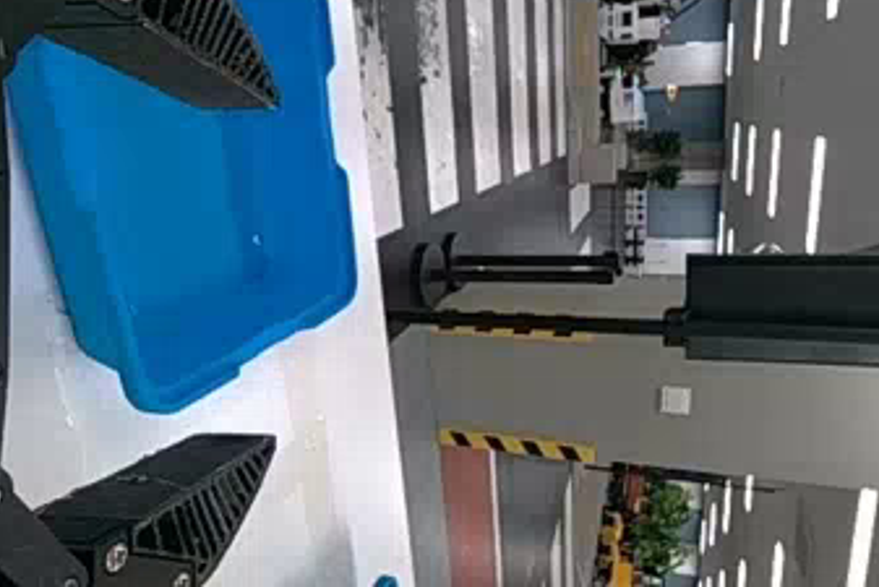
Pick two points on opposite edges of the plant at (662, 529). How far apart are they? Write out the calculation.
Physical size ≈ 79.0 cm
Edge pixels: (635, 526), (679, 531)
Size in the image = √((679 − 635)² + (531 − 526)²) = 44 px
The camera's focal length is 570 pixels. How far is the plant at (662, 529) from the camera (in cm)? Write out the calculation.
Depth = focal length × physical size ÷ size in the image = 570 × 79.0 ÷ 44 = 1023.4 cm
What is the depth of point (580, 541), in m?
8.055
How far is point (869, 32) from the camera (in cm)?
451.5
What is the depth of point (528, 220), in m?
4.802
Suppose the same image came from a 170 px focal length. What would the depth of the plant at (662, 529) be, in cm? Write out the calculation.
Depth = focal length × physical size ÷ size in the image = 170 × 79.0 ÷ 44 = 305.2 cm
